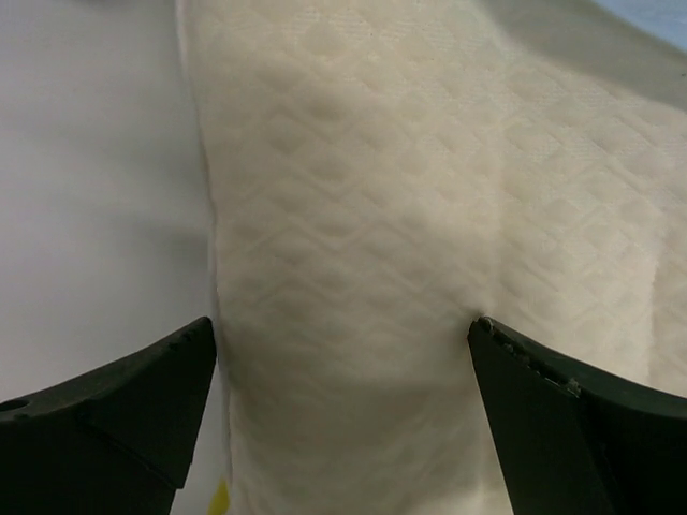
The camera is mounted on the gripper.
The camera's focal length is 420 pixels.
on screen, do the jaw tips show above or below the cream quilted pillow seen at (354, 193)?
below
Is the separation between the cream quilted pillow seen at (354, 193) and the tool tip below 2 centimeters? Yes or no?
no
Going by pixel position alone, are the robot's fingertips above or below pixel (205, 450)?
above
